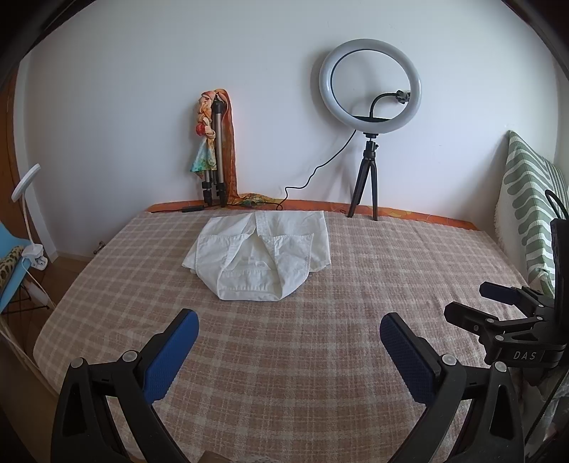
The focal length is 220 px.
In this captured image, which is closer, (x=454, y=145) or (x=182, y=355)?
(x=182, y=355)

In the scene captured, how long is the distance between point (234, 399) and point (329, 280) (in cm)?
24.3

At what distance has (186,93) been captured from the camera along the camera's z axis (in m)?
0.464

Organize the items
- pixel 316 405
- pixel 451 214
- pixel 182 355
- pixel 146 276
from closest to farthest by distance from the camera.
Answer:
1. pixel 182 355
2. pixel 316 405
3. pixel 146 276
4. pixel 451 214

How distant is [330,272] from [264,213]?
18.7cm

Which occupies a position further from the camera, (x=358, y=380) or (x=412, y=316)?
(x=412, y=316)

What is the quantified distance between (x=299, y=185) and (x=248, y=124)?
0.760 feet

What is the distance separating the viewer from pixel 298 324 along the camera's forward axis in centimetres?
29.4

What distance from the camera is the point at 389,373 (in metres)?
0.223

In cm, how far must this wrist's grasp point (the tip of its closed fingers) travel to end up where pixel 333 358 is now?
17.0

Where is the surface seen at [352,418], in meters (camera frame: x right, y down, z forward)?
(0.073, 0.190, 0.181)

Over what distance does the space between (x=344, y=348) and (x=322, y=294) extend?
3.97 inches

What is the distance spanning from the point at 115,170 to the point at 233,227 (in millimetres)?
630

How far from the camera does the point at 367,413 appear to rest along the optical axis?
0.603 feet

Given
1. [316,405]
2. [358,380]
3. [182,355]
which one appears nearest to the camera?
[182,355]

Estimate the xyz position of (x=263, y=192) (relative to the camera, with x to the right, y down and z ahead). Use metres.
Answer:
(-0.072, -0.163, 0.644)

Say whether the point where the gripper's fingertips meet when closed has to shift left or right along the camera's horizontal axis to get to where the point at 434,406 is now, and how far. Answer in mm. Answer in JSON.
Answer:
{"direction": "right", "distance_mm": 43}

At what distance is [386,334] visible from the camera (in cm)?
9.5

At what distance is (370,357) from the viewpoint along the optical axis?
246 mm

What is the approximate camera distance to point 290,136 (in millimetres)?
541

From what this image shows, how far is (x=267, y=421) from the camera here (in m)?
0.182

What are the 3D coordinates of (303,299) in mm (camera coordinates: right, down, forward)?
(25, 80, 332)

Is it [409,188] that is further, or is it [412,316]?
[409,188]

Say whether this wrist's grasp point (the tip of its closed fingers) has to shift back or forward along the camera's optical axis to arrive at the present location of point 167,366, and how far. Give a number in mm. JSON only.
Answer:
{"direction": "back", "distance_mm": 63}

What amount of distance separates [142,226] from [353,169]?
2.078 feet

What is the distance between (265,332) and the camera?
0.282 meters

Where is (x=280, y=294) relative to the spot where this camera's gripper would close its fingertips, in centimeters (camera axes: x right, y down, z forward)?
(-1.0, 3.6, 19.0)
